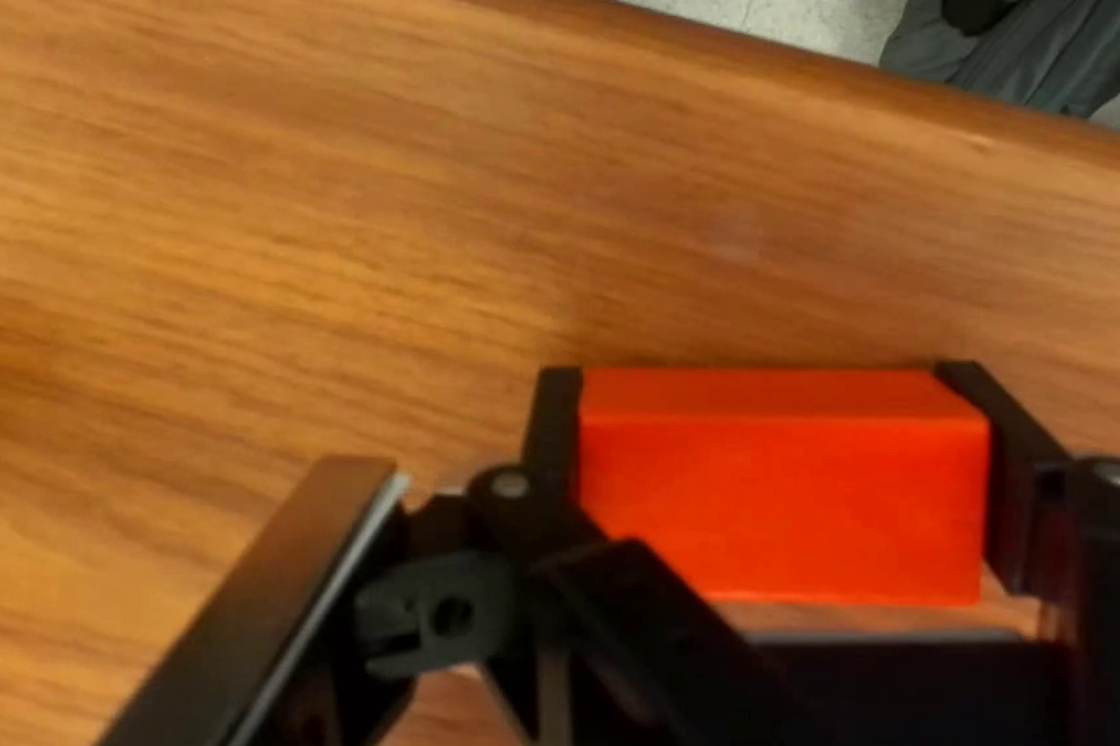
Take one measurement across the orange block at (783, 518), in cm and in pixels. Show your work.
True size ≈ 3.8 cm
Opposite edges: (782, 601), (785, 369)
Size in the image = √((785 - 782)² + (601 - 369)²) = 232 px
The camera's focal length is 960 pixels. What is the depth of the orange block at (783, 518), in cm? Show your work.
Depth = focal length · true size / size in the image = 960 · 3.8 / 232 = 15.7 cm
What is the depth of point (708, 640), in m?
0.09
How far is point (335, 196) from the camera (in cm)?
17.4
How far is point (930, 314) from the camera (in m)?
0.17
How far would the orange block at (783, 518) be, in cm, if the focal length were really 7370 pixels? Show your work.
Depth = focal length · true size / size in the image = 7370 · 3.8 / 232 = 120.7 cm
